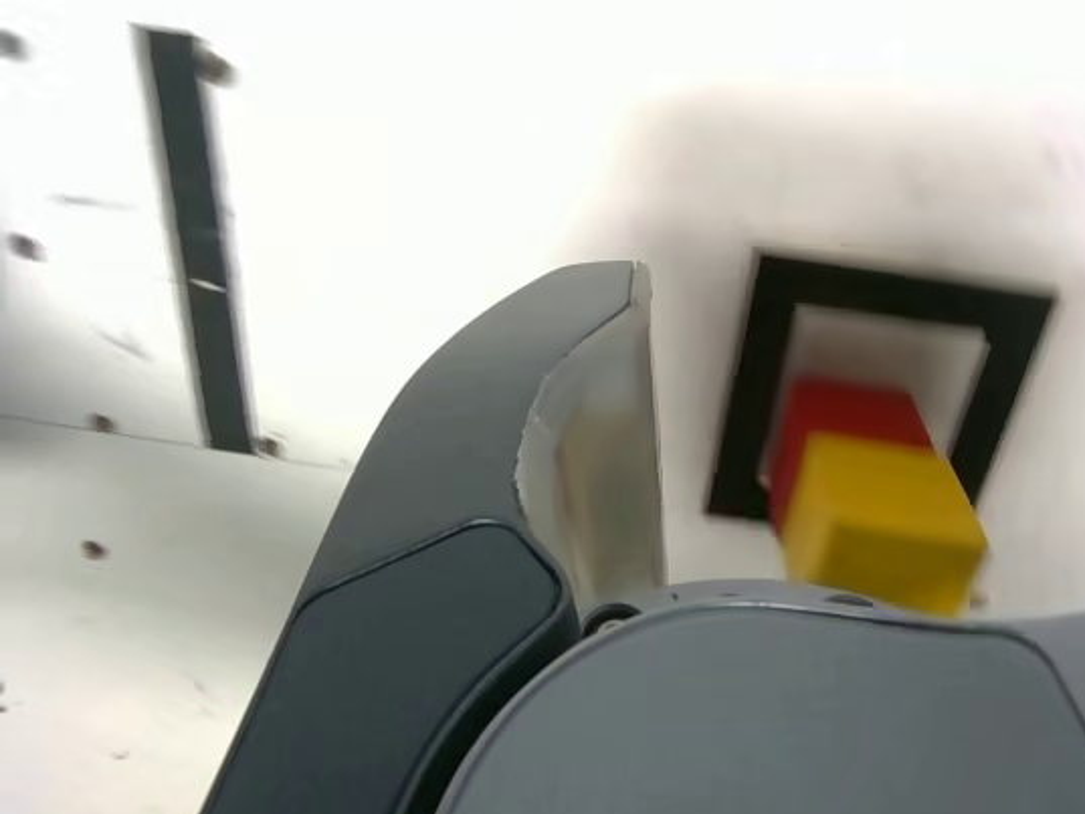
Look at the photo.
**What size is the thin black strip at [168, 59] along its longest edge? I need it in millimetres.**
It comes to about 148 millimetres.

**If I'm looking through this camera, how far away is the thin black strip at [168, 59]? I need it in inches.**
Around 9.2 inches.

